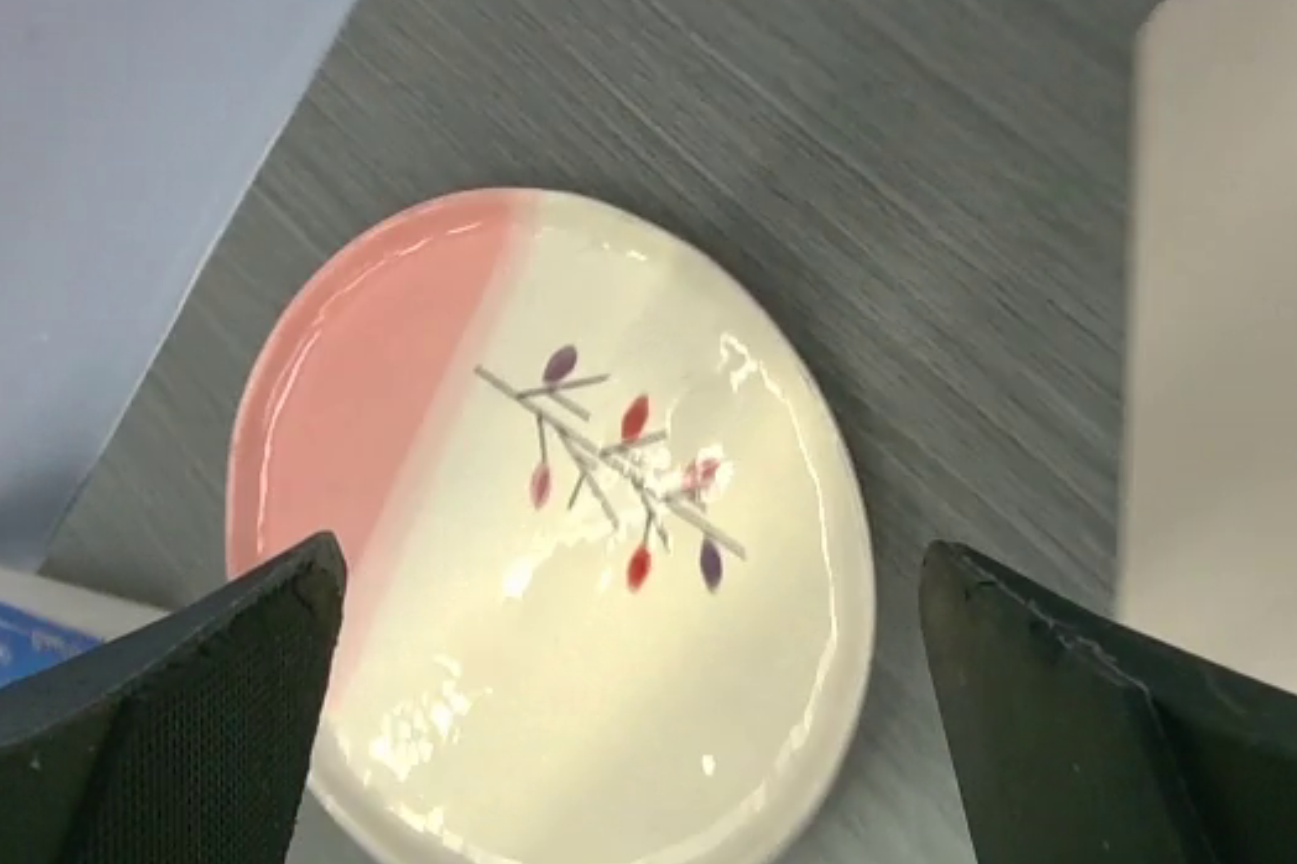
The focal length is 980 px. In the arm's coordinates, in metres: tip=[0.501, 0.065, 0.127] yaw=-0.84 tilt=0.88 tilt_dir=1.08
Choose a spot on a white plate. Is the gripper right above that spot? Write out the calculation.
White plate: pixel (592, 704)
Spot straight below the gripper: (797, 493)
Offset right in the image ≈ -0.061 m
Offset up in the image ≈ -0.064 m
Image right, in the arm's axes = (cos(yaw), sin(yaw)) = (cos(-0.84), sin(-0.84)) = (0.667, -0.745)
Image up, in the arm's axes = (-sin(yaw), cos(yaw)) = (0.745, 0.667)
Move = offset right · image right + offset up · image up = -0.061 · (0.667, -0.745) + (-0.064) · (0.745, 0.667) = (-0.088, 0.003) m
Goal = tip + move = (0.501, 0.065) + (-0.088, 0.003) = (0.413, 0.068) m
Distance to move = √((-0.088)² + 0.003²) = 0.088 m
Lined up (within 0.02 m)? 0.088 ≥ 0.02, so no
